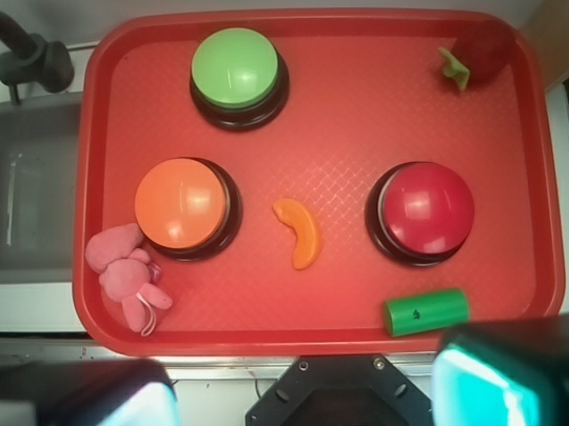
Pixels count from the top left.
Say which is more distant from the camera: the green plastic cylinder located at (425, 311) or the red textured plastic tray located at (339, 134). red textured plastic tray
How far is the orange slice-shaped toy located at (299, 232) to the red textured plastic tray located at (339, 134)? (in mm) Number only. 96
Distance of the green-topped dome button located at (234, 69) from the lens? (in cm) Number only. 27.5
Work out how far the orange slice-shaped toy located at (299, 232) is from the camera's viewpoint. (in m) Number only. 0.291
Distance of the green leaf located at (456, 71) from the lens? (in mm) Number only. 286
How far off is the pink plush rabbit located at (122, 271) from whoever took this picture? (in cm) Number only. 26.5
